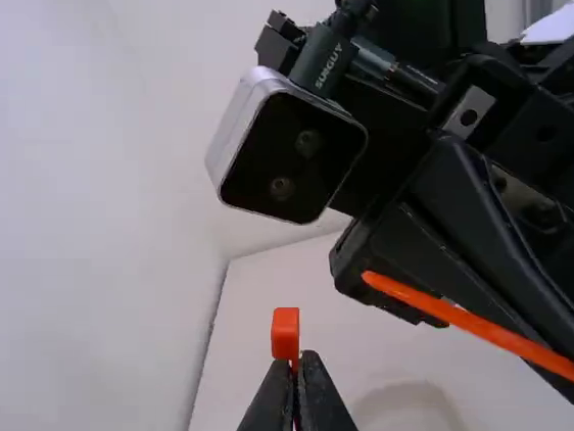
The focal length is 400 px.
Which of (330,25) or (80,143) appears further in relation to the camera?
(80,143)

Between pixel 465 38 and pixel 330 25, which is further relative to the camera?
pixel 465 38

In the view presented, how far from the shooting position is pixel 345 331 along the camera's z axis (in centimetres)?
68.9

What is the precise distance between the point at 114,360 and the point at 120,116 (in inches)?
17.12

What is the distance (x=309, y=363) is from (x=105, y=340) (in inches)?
20.57

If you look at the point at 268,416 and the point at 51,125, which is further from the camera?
the point at 51,125

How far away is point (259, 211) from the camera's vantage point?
0.132m

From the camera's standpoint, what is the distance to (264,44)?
14.3 centimetres

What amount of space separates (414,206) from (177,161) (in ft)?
2.815

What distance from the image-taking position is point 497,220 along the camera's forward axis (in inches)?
4.11

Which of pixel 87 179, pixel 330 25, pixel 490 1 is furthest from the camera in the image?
pixel 490 1

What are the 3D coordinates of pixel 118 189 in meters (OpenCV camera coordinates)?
(-0.280, -0.043, 0.669)

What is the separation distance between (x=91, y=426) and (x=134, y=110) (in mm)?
573

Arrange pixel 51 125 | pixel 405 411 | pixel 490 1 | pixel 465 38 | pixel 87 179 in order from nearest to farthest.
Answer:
pixel 465 38
pixel 405 411
pixel 51 125
pixel 87 179
pixel 490 1

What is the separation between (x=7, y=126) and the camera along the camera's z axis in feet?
1.587

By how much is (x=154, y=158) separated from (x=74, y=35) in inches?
9.90

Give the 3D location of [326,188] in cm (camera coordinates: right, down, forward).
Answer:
(1.3, -0.9, 13.6)

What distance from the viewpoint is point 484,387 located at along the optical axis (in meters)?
0.515

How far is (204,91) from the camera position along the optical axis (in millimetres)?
867

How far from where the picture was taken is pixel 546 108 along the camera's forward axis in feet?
0.435

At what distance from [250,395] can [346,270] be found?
55.5cm

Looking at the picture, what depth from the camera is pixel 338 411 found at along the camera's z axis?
0.064 meters

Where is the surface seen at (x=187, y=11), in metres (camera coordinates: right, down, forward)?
(-0.196, -0.401, 0.798)
